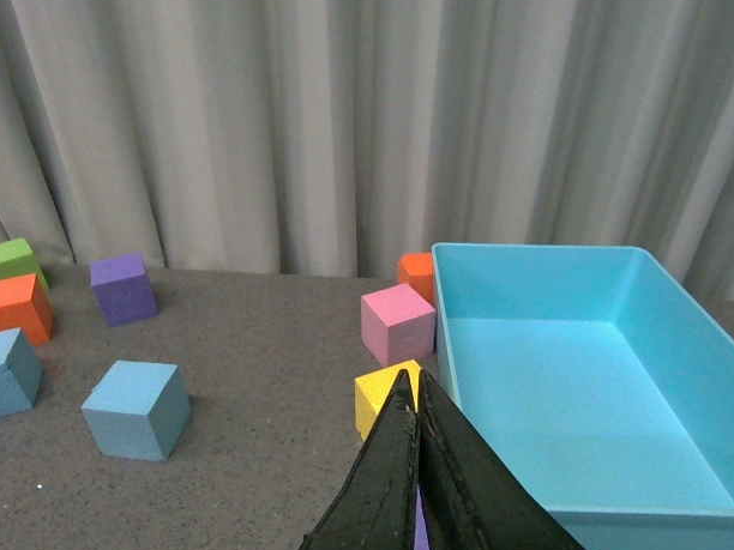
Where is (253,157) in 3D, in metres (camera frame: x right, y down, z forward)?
(-0.144, -0.149, 0.604)

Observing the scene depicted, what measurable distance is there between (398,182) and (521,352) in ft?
0.893

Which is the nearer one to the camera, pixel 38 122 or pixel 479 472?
pixel 479 472

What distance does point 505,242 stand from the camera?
67.0 centimetres

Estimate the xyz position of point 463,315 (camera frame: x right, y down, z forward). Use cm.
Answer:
(11.9, 5.0, 59.2)

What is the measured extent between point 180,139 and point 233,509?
17.41 inches

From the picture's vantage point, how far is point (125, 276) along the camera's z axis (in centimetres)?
55.6

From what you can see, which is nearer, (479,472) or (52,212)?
(479,472)

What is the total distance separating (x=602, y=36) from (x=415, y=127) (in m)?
0.238

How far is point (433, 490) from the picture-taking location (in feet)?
0.257

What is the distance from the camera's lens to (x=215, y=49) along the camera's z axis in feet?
1.732

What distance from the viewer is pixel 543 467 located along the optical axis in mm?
407

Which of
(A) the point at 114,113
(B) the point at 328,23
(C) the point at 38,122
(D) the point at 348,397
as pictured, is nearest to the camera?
(D) the point at 348,397

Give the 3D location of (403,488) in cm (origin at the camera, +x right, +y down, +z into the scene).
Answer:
(0.5, 3.0, 6.7)

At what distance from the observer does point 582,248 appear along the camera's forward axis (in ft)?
1.783

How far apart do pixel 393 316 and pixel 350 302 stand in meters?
0.145

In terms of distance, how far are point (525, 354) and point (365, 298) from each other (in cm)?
19.1

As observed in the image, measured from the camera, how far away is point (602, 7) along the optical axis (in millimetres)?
536

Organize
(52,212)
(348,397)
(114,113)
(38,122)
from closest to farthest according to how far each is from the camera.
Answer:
1. (348,397)
2. (114,113)
3. (38,122)
4. (52,212)

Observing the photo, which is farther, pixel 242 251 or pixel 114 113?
pixel 242 251

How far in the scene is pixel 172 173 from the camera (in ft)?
2.085

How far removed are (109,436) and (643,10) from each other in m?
0.686

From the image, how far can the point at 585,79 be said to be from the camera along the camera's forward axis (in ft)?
1.915
